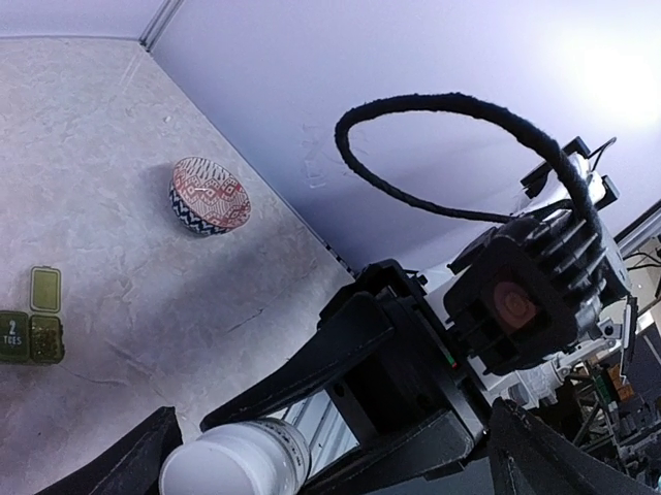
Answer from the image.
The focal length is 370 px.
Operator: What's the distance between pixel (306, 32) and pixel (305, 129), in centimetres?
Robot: 19.6
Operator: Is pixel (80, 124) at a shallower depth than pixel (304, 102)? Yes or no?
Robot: yes
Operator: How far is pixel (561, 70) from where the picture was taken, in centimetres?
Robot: 50.5
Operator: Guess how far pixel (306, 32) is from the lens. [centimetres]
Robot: 61.6
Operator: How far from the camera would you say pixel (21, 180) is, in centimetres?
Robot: 29.1
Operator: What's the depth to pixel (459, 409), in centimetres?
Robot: 12.3
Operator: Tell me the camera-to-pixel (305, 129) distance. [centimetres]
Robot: 69.0
